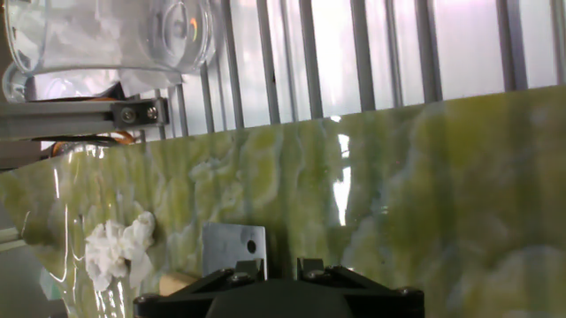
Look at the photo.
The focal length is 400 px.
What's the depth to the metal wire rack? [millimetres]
293 millimeters
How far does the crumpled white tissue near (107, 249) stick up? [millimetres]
26 millimeters
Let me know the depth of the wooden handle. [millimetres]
385 millimeters
